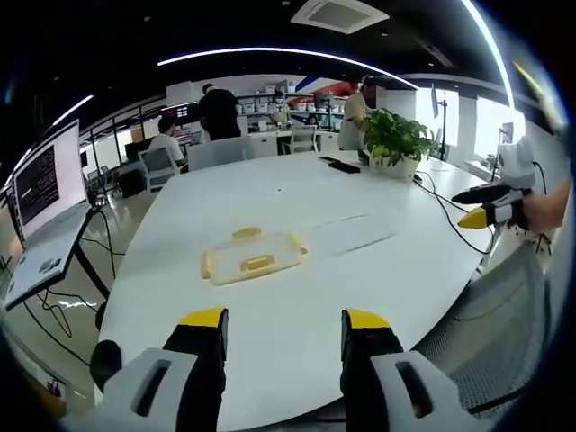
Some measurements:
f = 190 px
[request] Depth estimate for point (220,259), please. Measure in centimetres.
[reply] 35.5cm.
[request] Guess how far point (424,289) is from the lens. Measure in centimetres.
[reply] 25.5cm.
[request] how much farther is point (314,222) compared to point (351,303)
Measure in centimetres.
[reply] 20.1cm.
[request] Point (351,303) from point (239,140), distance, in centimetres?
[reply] 117.8cm.
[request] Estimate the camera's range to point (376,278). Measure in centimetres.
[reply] 29.5cm.
